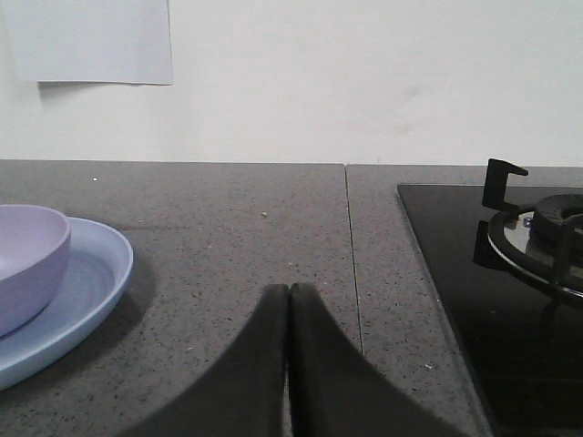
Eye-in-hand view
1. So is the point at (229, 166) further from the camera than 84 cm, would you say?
no
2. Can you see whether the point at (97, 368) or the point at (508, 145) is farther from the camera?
the point at (508, 145)
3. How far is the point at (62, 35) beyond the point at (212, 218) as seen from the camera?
approximately 12.3 cm
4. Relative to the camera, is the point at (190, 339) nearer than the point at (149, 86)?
yes
